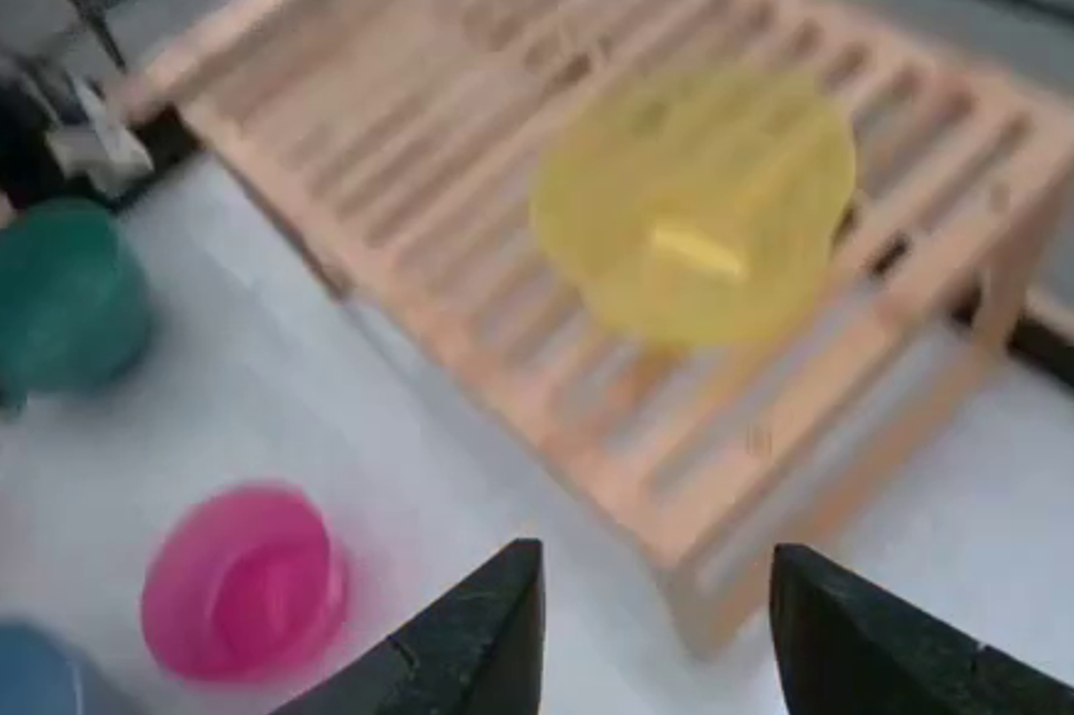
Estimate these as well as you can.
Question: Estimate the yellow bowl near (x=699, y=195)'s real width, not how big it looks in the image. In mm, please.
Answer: 118mm

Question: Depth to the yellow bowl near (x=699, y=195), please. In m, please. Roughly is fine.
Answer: 0.31m

